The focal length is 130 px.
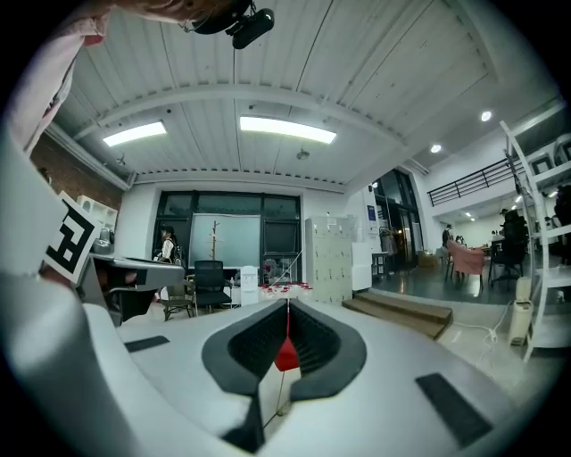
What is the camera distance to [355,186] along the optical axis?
10.008 feet

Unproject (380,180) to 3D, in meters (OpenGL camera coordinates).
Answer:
(3.528, 1.904, -4.411)

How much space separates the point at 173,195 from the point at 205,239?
4.769ft

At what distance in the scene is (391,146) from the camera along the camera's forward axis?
73.67 inches

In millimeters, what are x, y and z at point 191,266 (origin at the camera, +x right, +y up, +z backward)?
(-2163, -807, -2522)

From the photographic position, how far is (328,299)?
2367 mm

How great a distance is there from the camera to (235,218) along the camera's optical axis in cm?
299.2

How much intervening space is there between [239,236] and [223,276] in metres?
1.052

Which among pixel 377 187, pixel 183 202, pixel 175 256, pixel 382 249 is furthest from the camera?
pixel 377 187

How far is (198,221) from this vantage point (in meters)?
2.754

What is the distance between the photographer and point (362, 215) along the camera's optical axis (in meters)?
3.479

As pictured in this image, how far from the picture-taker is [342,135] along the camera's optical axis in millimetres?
1810

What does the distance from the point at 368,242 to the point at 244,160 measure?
366.2 cm

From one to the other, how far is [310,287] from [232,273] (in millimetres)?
1699

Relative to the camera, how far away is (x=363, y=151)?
6.935 feet

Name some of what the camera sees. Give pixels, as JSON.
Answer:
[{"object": "cloth", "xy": [285, 356]}]

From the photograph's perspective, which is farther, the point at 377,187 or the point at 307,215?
the point at 377,187

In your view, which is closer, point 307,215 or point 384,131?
point 384,131
